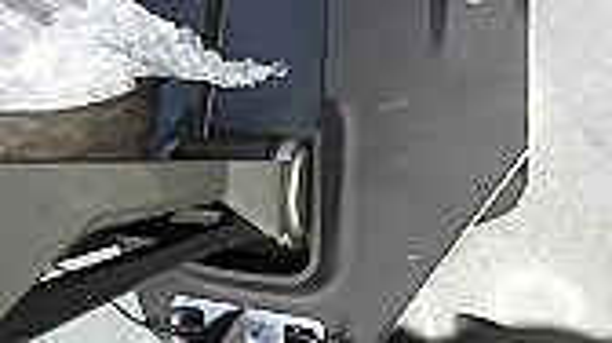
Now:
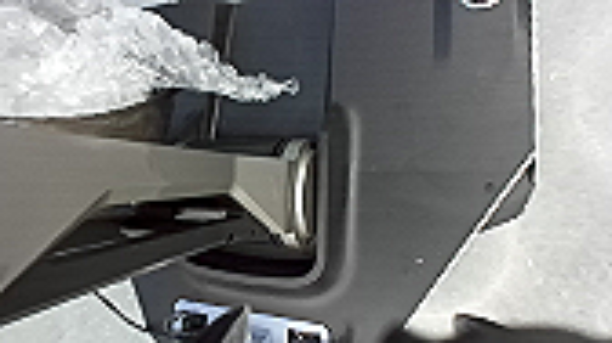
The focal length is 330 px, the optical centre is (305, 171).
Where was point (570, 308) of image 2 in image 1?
[564, 302]
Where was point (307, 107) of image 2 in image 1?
[300, 99]
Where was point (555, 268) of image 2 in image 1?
[550, 261]
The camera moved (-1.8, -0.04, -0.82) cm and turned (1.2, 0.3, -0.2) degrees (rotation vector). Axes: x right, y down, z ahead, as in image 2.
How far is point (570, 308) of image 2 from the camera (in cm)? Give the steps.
Match in image 1: (564, 302)
Lens distortion: small
Without the rotation = (564, 302) rotated by (-1.2, -0.3, 0.2) degrees = (563, 310)
Disparity in x = 563 - 570 = -7 px, too small to triangulate
Depth ≈ 57.0 cm
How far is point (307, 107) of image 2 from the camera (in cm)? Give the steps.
Match in image 1: (300, 99)
Lens distortion: small
Without the rotation = (300, 99) rotated by (-1.2, -0.3, 0.2) degrees = (299, 106)
Disparity in x = 299 - 307 = -8 px, too small to triangulate
Depth ≈ 44.3 cm
